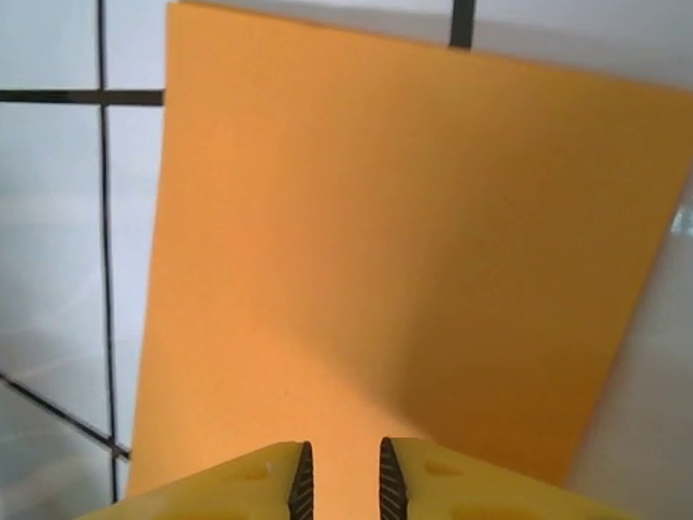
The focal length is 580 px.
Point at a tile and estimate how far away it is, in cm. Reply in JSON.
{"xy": [27, 156], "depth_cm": 17.8}
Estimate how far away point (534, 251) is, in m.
0.09
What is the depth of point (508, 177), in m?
0.09
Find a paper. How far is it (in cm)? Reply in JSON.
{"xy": [409, 233], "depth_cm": 10.1}
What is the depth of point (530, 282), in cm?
8.9
